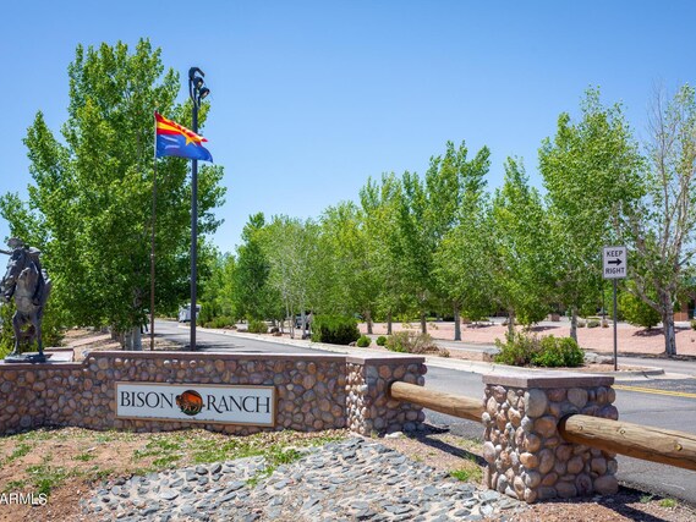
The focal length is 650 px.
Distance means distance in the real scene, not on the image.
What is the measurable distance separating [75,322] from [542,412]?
2298 centimetres

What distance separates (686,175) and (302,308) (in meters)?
24.3

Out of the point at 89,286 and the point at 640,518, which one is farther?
the point at 89,286

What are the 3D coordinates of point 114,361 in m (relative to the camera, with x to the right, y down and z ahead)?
(-4.61, 1.98, 12.80)

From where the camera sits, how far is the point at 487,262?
3395 centimetres

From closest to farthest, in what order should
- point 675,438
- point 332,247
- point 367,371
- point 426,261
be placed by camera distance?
1. point 675,438
2. point 367,371
3. point 426,261
4. point 332,247

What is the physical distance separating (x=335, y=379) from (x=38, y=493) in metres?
4.88

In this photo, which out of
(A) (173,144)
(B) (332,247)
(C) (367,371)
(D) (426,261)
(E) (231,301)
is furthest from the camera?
(E) (231,301)

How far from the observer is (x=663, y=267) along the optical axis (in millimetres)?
26820

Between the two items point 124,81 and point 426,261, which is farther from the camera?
point 426,261

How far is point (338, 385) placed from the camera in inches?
446

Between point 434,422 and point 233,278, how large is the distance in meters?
46.4

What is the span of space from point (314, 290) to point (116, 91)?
20741 millimetres

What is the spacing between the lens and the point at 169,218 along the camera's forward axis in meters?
25.8

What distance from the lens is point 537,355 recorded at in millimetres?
20570

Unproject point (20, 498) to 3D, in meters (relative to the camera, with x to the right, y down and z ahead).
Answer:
(-4.71, 3.41, 9.33)

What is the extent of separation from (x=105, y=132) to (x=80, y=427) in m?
14.2

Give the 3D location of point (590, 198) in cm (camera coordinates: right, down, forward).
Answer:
(971, -250, 2586)

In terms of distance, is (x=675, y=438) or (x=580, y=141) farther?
(x=580, y=141)

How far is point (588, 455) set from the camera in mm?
6811

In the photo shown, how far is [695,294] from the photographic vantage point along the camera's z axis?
1095 inches

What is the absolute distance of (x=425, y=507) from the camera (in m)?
7.03

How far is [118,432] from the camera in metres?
12.4
